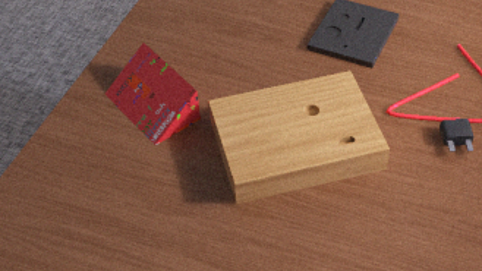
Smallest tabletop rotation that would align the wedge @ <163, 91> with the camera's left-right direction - 52°
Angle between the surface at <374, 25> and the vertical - 90°
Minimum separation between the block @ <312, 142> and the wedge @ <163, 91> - 14 mm
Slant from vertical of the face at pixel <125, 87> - 54°
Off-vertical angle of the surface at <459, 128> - 88°
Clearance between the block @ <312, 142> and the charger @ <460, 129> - 79 mm
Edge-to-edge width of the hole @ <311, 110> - 20 mm
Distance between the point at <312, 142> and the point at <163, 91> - 209 mm
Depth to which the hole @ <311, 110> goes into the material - 8 mm
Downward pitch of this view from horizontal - 47°
